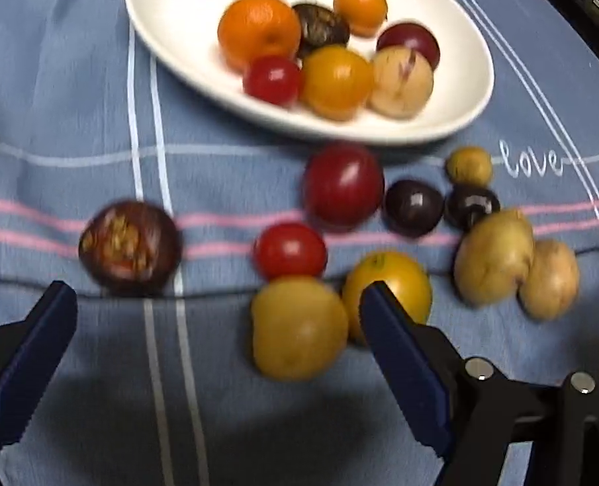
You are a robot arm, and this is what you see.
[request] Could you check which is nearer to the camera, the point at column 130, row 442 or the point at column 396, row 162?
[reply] the point at column 130, row 442
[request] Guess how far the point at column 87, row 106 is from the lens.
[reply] 0.186 metres
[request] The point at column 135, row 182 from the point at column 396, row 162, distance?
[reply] 0.140 metres
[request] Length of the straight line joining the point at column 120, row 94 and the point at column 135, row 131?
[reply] 0.028 metres
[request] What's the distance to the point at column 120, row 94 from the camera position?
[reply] 0.191 metres
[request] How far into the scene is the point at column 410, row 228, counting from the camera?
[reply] 0.193 metres
